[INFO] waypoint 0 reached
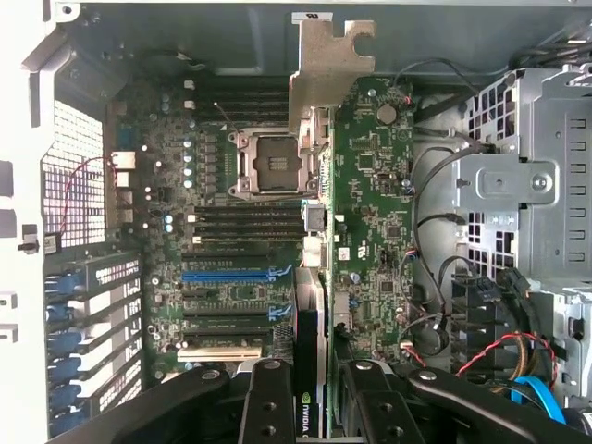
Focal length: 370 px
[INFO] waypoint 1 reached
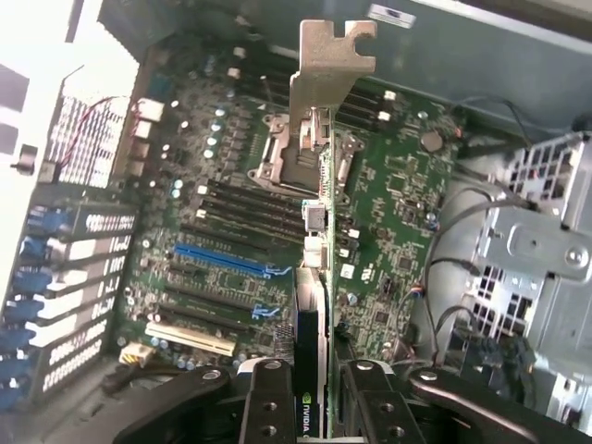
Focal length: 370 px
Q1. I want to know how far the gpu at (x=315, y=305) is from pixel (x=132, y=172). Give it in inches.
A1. 10.6 inches

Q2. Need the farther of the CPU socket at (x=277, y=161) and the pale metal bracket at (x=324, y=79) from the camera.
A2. The CPU socket

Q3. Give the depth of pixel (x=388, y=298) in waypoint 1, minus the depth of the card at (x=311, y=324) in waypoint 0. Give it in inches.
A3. 9.1 inches

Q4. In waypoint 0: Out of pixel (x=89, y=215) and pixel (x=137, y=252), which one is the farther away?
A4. Pixel (x=137, y=252)

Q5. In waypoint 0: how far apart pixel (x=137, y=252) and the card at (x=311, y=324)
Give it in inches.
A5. 11.5 inches

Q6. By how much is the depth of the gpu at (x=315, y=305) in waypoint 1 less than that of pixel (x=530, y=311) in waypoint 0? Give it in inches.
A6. 6.5 inches

